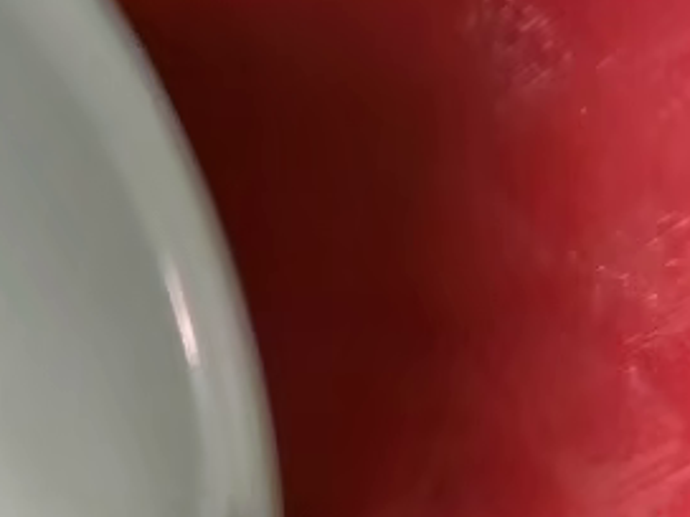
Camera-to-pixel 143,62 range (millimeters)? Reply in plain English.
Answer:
Pixel 143,62 sits 88 mm from the camera.
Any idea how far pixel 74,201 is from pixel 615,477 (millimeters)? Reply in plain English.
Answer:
In the real scene, pixel 74,201 and pixel 615,477 are separated by 65 mm, point to point.
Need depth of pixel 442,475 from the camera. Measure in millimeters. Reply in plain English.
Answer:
From where the picture was taken, pixel 442,475 is about 90 mm away.
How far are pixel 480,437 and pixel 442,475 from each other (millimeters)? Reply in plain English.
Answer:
Pixel 480,437 and pixel 442,475 sit about 6 mm from each other.
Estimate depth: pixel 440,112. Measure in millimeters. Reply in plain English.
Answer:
From the lens, pixel 440,112 is about 84 mm away.
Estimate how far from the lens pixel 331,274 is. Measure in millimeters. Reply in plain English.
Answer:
In this image, the depth of pixel 331,274 is roughly 88 mm.
